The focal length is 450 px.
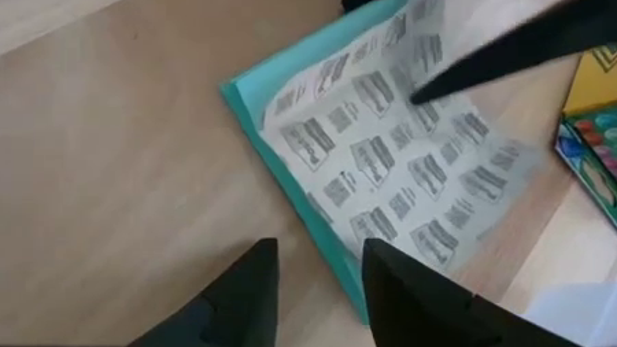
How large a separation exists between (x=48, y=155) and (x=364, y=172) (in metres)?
0.083

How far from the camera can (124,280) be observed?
0.093 meters

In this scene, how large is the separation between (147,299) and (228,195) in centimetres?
3.1

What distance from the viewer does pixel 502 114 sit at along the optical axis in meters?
0.175

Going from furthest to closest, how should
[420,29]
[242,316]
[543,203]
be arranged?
[543,203], [420,29], [242,316]

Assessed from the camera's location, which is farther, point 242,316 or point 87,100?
point 87,100

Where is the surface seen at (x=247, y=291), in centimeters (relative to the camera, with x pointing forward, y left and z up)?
(7.5, 1.0, -2.0)

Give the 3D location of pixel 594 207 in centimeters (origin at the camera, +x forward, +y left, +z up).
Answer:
(20.1, -12.3, -1.5)

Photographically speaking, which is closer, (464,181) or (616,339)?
(616,339)

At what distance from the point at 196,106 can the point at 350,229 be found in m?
0.053

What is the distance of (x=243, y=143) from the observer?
0.373ft

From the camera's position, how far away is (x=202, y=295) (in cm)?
7.3

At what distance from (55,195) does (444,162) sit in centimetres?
11.7

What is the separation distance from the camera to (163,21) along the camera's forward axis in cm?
10.7

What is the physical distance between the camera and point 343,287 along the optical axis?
4.86 inches

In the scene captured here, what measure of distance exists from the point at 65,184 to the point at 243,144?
0.043 meters

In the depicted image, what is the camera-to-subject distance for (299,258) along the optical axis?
0.118m

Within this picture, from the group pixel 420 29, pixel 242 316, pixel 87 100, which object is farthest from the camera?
pixel 420 29

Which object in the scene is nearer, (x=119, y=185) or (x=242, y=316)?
(x=242, y=316)

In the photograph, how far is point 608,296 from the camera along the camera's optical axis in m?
0.138

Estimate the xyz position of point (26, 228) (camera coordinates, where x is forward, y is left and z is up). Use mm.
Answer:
(85, 57, -11)

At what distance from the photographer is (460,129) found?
0.159 metres

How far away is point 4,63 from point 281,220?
72 mm
